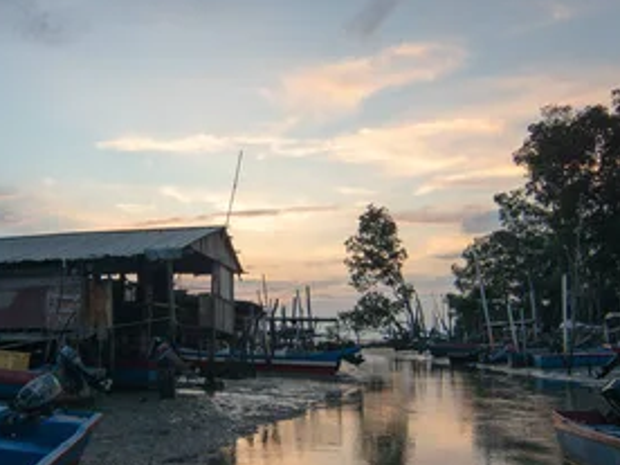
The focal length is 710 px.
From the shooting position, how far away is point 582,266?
4353 cm

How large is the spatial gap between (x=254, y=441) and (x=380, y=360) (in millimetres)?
46277

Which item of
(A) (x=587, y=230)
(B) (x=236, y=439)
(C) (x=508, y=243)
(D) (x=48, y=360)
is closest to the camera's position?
(B) (x=236, y=439)

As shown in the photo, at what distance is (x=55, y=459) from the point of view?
22.1 feet

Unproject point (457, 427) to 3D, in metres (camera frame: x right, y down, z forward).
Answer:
(3.20, 4.37, 15.93)

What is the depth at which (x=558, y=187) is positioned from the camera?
1641 inches

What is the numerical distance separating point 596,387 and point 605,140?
16974 millimetres

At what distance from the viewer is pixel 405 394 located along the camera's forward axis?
994 inches

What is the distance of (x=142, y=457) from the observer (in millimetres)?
10603

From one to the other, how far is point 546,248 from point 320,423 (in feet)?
116

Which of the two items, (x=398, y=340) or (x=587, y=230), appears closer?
(x=587, y=230)

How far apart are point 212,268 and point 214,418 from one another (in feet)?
29.4

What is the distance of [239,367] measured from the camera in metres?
26.5

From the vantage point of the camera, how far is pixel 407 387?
1124 inches

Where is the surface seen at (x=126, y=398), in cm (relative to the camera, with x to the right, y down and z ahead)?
(-477, 434, 1764)

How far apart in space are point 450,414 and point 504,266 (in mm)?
38012

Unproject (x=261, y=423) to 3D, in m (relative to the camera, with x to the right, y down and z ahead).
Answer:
(-1.10, 4.28, 15.45)

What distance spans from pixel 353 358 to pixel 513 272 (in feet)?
82.2

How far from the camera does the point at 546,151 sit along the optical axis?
134 feet

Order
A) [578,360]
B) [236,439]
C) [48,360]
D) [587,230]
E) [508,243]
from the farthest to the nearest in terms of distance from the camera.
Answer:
1. [508,243]
2. [587,230]
3. [578,360]
4. [48,360]
5. [236,439]

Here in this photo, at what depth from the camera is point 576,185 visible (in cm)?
4053

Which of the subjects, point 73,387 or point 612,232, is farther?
point 612,232
